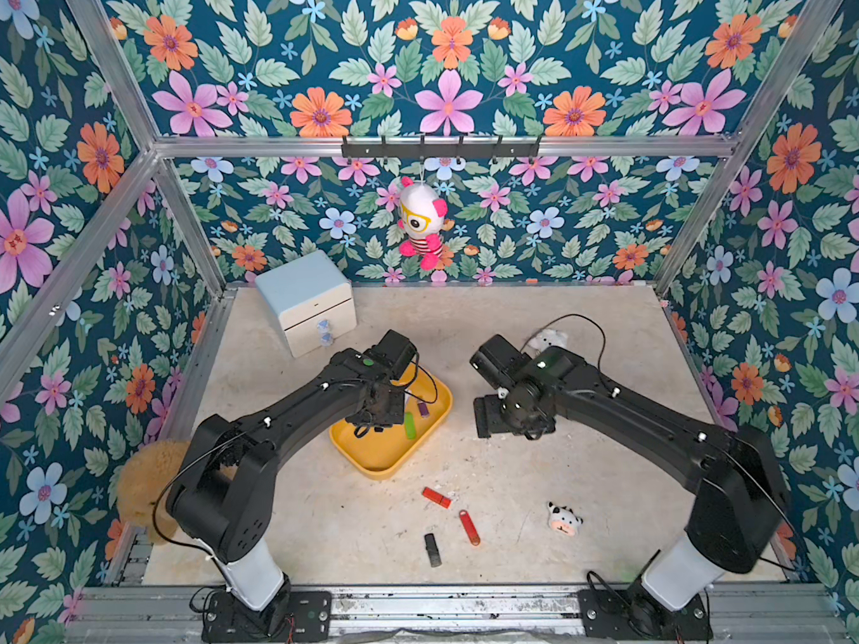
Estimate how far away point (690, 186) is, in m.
1.05
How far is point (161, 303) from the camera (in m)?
1.03
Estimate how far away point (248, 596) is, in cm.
60.3
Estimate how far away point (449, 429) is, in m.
0.97
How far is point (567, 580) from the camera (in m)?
0.79
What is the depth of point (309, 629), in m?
0.74
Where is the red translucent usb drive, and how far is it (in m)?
(470, 528), 0.844 m
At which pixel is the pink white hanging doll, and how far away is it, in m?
(424, 221), 0.990 m
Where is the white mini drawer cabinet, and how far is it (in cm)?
(304, 291), 100.2 cm
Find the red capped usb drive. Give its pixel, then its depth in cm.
(445, 502), 87.2 cm
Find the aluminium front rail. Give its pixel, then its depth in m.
(454, 634), 0.736 m
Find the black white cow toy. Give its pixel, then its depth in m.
(563, 519), 0.829 m
